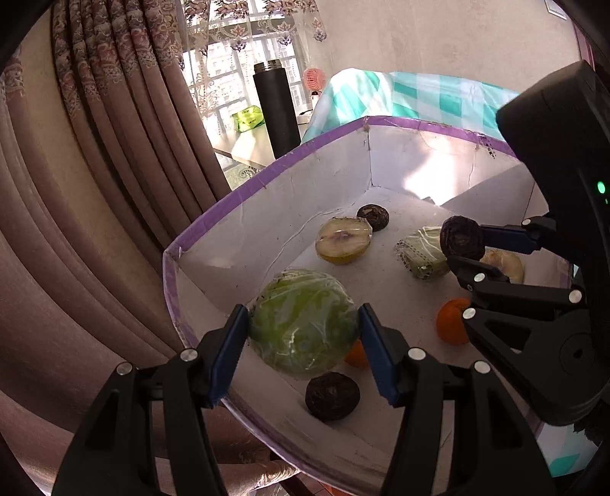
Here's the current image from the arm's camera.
the depth move for the green ball to reach the orange at (x=450, y=326), relative to the camera, is farther
Relative to the green ball, the orange at (x=450, y=326) is on the right in the image.
